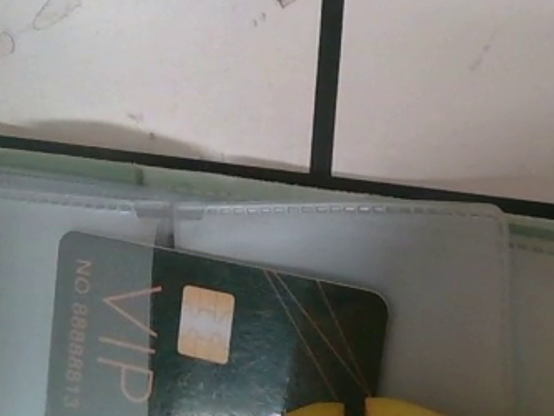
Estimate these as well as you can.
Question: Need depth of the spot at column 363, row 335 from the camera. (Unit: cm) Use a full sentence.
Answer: The scene depth at the spot at column 363, row 335 is 8.8 cm.

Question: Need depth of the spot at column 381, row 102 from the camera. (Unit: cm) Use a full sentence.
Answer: The scene depth at the spot at column 381, row 102 is 9.5 cm.

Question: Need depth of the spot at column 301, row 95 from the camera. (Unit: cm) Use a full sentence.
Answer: The scene depth at the spot at column 301, row 95 is 10.3 cm.

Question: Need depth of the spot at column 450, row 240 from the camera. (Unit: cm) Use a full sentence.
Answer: The scene depth at the spot at column 450, row 240 is 8.3 cm.

